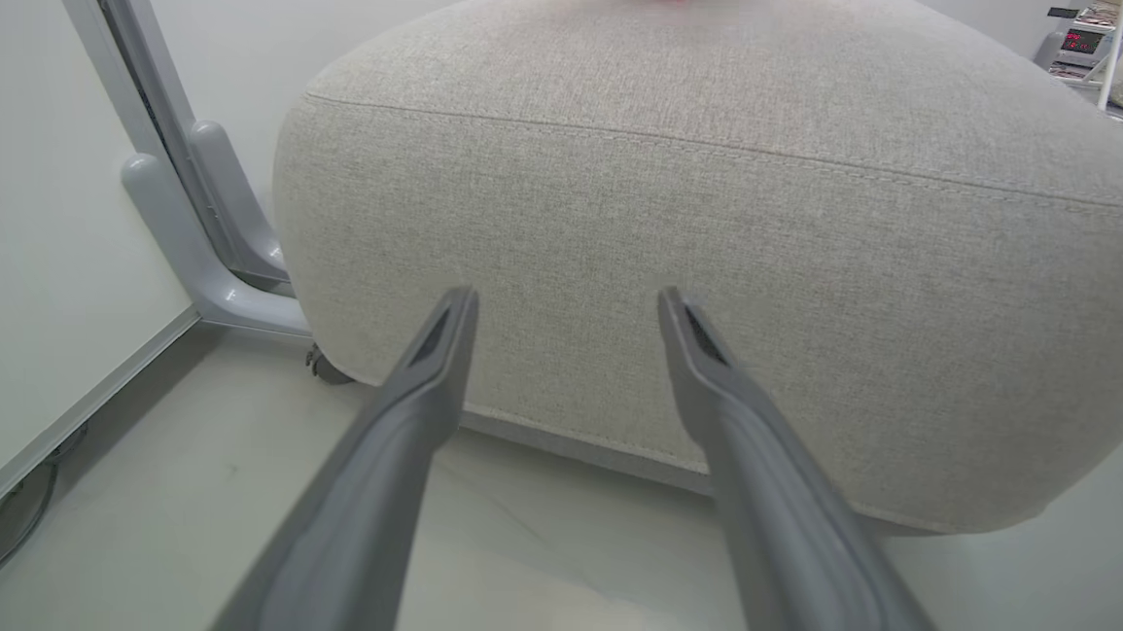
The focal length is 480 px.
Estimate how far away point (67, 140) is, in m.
0.364
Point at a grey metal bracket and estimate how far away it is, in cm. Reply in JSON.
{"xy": [230, 304], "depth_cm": 50.8}
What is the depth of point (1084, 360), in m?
0.204
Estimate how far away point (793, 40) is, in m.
0.277
